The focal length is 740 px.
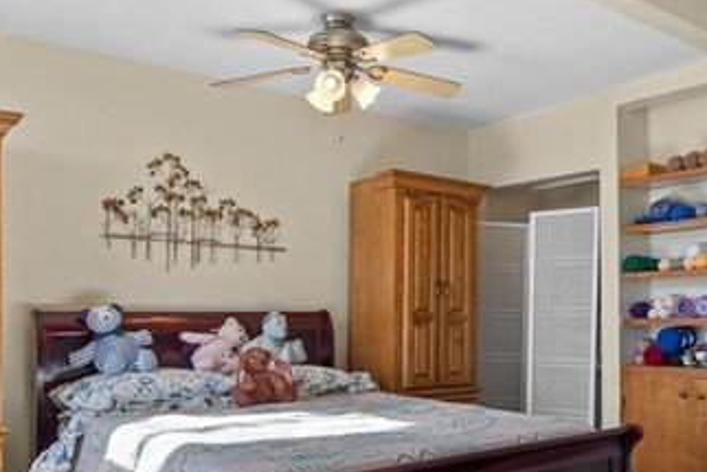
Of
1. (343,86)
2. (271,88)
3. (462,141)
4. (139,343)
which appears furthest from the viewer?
(462,141)

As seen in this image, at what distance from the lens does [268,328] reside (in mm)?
4469

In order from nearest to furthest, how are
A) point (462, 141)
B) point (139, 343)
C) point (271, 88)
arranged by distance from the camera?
point (139, 343) → point (271, 88) → point (462, 141)

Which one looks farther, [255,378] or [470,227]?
[470,227]

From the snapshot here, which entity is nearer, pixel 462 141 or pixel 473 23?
pixel 473 23

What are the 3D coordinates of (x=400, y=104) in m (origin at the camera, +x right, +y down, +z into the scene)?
(0.34, -0.87, 5.14)

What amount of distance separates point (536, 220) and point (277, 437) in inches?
118

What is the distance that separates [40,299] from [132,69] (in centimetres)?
135

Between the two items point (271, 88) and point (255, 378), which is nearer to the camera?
point (255, 378)

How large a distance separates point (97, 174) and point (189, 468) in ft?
7.60

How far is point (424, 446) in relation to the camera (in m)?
2.47

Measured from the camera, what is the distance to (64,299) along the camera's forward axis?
13.7ft

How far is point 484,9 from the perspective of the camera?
353 centimetres

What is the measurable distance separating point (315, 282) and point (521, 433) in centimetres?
249

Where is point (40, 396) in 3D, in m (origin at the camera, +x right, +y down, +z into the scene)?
(-1.52, 0.80, 3.88)

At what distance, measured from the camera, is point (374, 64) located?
357cm

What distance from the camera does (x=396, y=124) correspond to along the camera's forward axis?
17.9ft

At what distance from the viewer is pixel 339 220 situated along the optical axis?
5.10 metres

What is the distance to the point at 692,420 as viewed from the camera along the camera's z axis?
3.92 metres

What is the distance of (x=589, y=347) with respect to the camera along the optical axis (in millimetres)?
4690

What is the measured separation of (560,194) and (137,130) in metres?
3.32

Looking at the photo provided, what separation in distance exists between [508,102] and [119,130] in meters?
2.41

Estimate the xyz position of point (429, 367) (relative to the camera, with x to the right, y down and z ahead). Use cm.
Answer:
(49, 85, 473)
